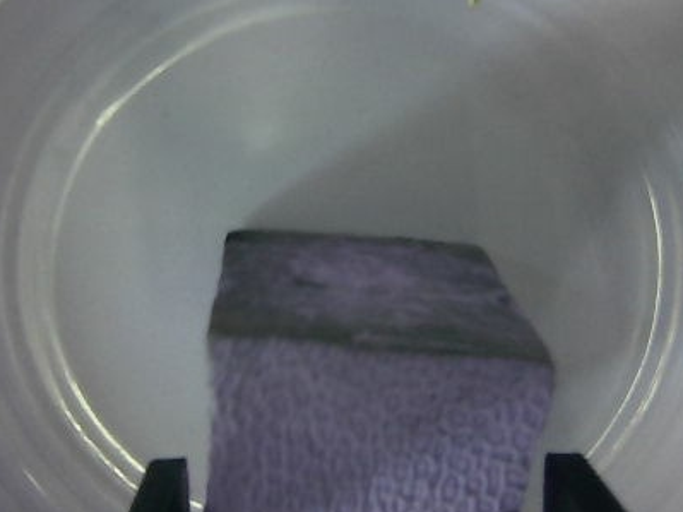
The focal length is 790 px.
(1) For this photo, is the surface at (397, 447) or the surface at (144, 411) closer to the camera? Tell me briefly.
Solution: The surface at (397, 447) is closest.
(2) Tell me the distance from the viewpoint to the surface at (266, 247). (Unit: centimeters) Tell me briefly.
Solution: It's 17.7 cm away.
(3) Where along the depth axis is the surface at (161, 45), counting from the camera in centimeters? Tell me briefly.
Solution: Looks like 16.7 cm.
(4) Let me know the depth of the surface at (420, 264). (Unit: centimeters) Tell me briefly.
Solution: The depth is 17.4 cm.
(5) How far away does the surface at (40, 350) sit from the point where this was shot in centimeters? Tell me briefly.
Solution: The camera is 19.2 cm from the surface at (40, 350).
